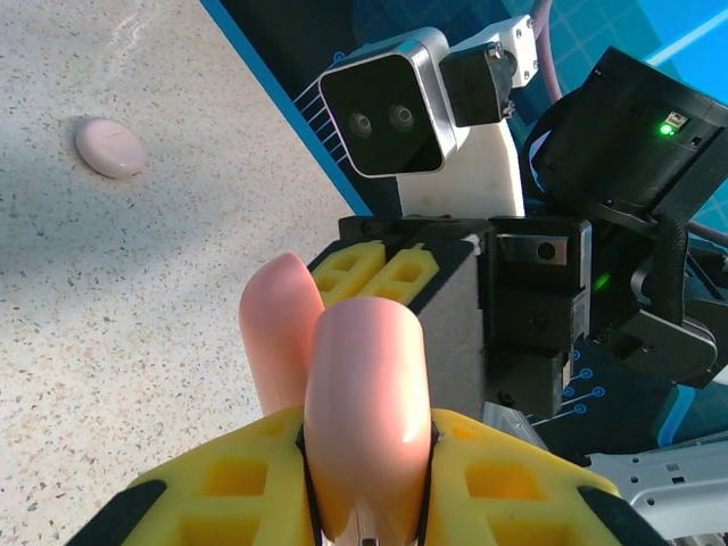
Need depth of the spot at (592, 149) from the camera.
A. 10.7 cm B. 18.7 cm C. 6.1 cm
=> B
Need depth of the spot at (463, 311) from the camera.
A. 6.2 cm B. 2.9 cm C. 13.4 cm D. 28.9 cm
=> C
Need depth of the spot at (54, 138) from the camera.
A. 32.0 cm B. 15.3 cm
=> A
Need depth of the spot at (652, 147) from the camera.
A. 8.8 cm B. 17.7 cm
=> B
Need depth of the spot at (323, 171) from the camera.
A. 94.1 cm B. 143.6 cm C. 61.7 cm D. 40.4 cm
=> C
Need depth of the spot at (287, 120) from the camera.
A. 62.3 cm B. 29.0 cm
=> A
